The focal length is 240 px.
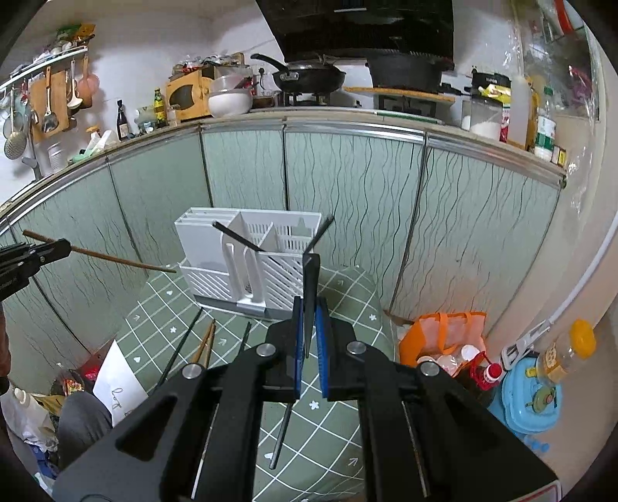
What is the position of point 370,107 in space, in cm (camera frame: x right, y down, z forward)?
(33.1, -71.9, 104.2)

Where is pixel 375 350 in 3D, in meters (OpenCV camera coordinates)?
(0.025, 0.038, 0.078)

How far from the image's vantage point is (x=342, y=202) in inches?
29.77

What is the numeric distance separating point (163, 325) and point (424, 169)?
0.727 m

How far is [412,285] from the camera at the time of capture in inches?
29.87

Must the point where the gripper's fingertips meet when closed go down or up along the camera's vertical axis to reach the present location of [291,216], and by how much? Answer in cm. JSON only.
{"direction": "up", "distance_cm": 8.6}

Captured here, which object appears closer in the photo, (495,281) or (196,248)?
(196,248)

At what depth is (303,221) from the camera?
36.9 cm

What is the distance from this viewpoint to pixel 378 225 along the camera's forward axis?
2.396ft

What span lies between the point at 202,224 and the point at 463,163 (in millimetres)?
615

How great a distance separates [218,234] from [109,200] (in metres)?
0.659

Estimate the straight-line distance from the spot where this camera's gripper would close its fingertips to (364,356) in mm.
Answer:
56

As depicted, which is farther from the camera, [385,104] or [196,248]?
[385,104]

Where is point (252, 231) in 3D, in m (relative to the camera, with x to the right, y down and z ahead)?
(-0.096, -0.028, 0.408)

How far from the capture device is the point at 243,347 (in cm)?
37.1

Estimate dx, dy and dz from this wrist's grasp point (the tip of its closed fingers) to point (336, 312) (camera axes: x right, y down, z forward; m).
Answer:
(0.056, 0.089, 0.313)

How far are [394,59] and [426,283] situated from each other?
0.799 meters

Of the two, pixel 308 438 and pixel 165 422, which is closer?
pixel 165 422

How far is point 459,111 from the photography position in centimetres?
79.2

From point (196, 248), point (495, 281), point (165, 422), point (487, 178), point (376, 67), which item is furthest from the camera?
point (376, 67)

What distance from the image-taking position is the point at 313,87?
0.821 meters

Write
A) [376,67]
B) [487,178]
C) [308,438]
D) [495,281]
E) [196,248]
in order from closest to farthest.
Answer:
[308,438]
[196,248]
[487,178]
[495,281]
[376,67]

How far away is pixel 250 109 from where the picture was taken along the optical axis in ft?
2.794

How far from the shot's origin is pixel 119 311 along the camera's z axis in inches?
29.55

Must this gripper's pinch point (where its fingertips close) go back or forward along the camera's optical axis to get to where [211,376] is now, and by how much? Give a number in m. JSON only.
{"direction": "back", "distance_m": 0.060}

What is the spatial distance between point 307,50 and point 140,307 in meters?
1.341

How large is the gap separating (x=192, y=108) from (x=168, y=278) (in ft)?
3.426
